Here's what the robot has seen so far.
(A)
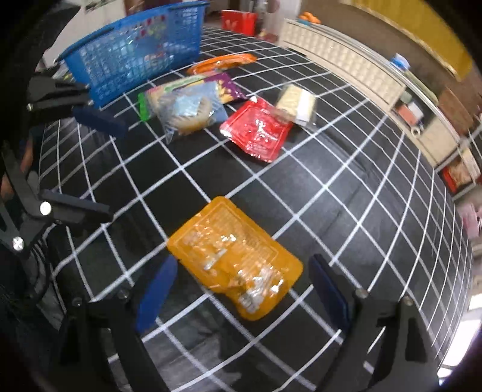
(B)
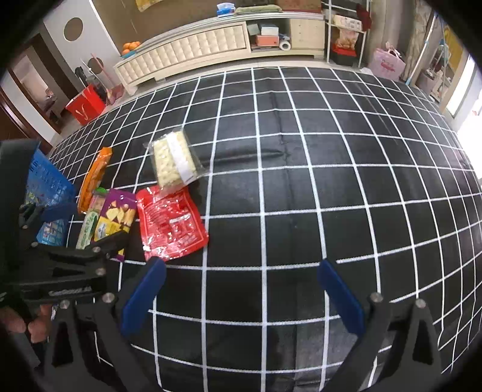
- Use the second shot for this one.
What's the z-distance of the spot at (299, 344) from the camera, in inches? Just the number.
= 4.2
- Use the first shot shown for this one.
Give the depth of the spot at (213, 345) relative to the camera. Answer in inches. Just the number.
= 4.0
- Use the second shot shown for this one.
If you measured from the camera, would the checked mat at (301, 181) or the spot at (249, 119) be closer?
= checked mat at (301, 181)
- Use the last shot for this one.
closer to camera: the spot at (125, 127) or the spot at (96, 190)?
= spot at (96, 190)
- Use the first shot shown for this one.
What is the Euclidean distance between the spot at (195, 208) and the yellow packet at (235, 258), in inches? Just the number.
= 2.0
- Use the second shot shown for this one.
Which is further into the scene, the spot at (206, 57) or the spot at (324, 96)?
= spot at (206, 57)
